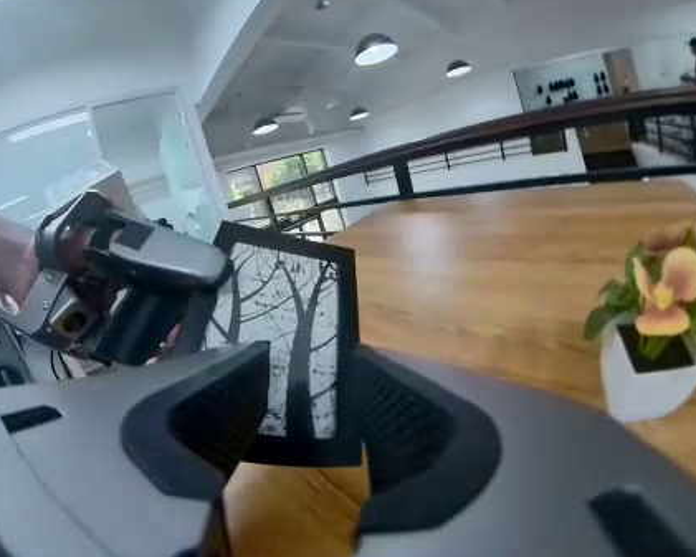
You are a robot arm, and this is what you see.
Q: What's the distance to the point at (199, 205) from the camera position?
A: 2496 mm
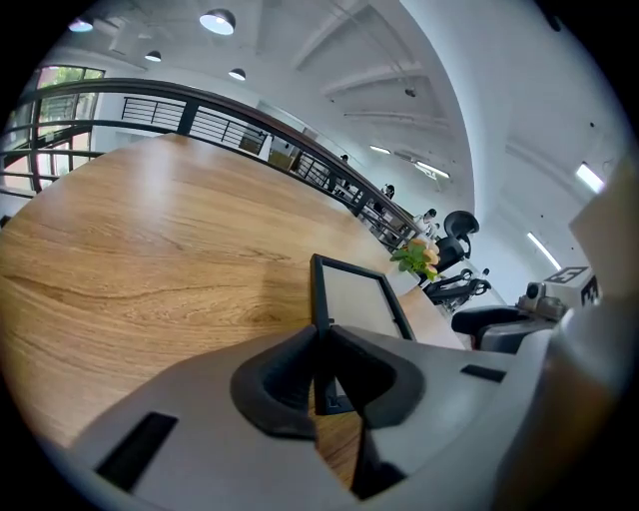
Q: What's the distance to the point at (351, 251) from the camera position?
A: 397 mm
